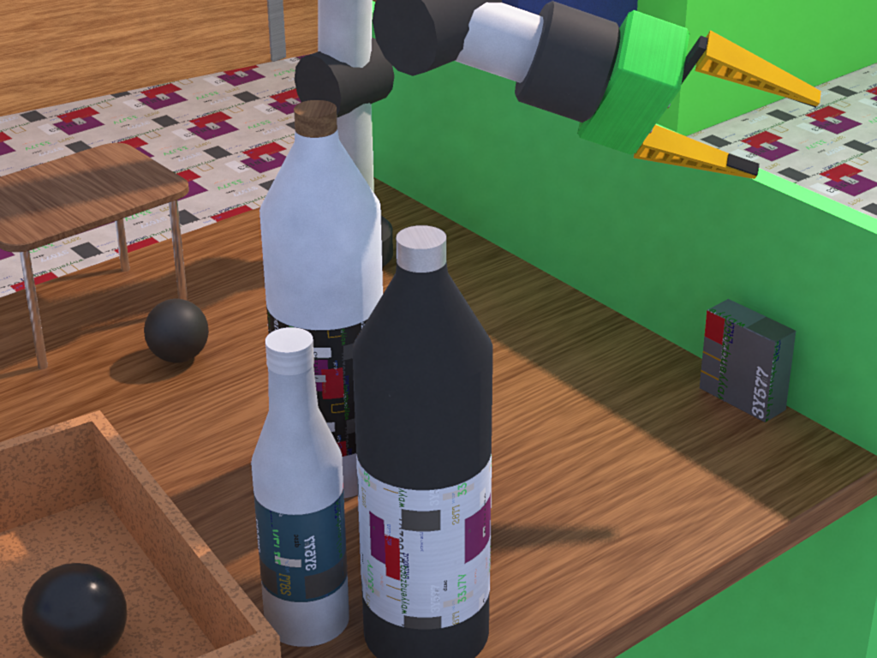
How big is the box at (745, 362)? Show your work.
True size ≈ 8.6 cm
Endpoints: (740, 409), (752, 310)
Size in the image = √((752 − 740)² + (409 − 310)²) = 100 px
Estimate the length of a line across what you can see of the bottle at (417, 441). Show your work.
True size ≈ 8.5 cm
Endpoints: (356, 441), (491, 441)
Size in the image = 491 − 356 = 135 px
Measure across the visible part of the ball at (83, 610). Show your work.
True size ≈ 6.7 cm
Endpoints: (22, 610), (126, 610)
Size in the image = 126 − 22 = 104 px
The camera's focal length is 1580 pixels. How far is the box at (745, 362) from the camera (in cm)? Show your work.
Distance from the camera = focal length × true size ÷ size in the image = 1580 × 8.6 ÷ 100 = 135.9 cm
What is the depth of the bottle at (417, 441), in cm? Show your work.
Distance from the camera = focal length × true size ÷ size in the image = 1580 × 8.5 ÷ 135 = 99.5 cm
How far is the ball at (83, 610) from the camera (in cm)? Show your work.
Distance from the camera = focal length × true size ÷ size in the image = 1580 × 6.7 ÷ 104 = 101.8 cm
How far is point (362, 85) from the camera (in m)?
1.454
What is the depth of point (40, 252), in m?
2.862
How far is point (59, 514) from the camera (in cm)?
122.1
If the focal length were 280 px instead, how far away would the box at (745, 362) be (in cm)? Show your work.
Distance from the camera = focal length × true size ÷ size in the image = 280 × 8.6 ÷ 100 = 24.1 cm
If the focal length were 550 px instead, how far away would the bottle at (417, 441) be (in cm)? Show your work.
Distance from the camera = focal length × true size ÷ size in the image = 550 × 8.5 ÷ 135 = 34.6 cm
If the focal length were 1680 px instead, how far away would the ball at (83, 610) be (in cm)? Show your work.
Distance from the camera = focal length × true size ÷ size in the image = 1680 × 6.7 ÷ 104 = 108.2 cm
